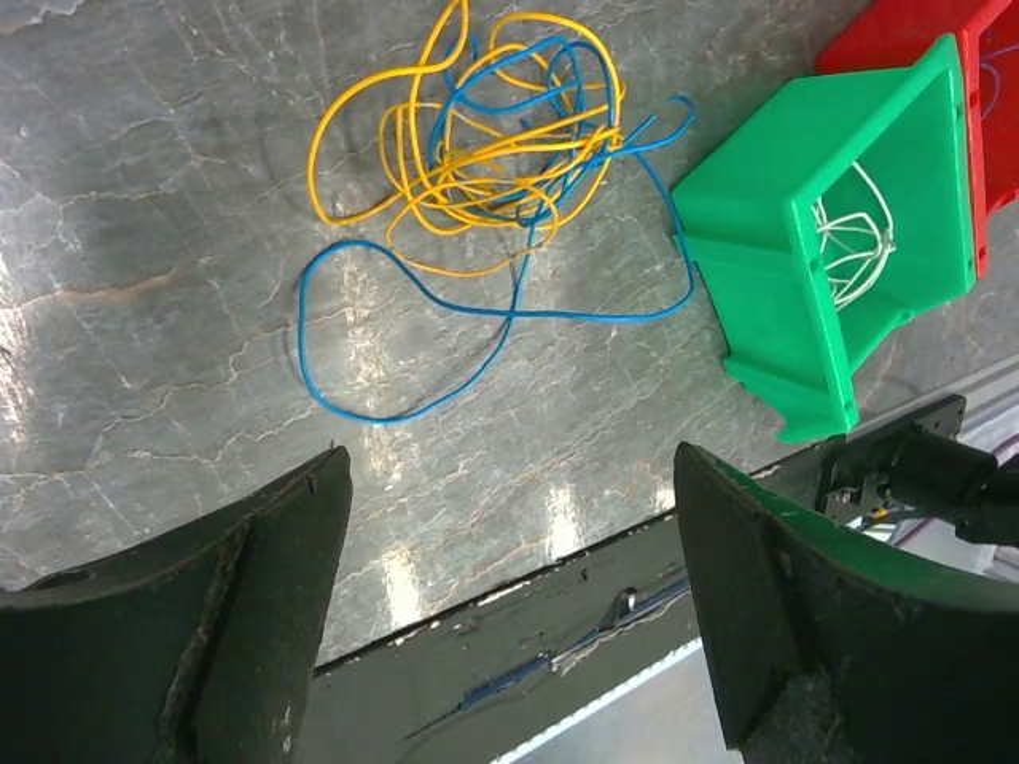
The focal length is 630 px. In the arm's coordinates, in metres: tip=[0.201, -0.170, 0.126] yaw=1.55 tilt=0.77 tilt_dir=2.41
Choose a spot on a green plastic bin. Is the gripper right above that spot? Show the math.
Green plastic bin: pixel (921, 187)
Spot straight below the gripper: (351, 354)
Gap right in the image ≈ 0.279 m
Gap up in the image ≈ 0.061 m
Image right, in the arm's axes = (cos(yaw), sin(yaw)) = (cos(1.55), sin(1.55)) = (0.021, 1.000)
Image up, in the arm's axes = (-sin(yaw), cos(yaw)) = (-1.000, 0.021)
Move = gap right × image right + gap up × image up = 0.279 × (0.021, 1.000) + 0.061 × (-1.000, 0.021) = (-0.055, 0.280) m
Goal = tip + move = (0.201, -0.170) + (-0.055, 0.280) = (0.146, 0.110) m
Distance to move = √((-0.055)² + 0.280²) = 0.285 m
Lined up (within 0.02 m)? 0.285 ≥ 0.02, so no
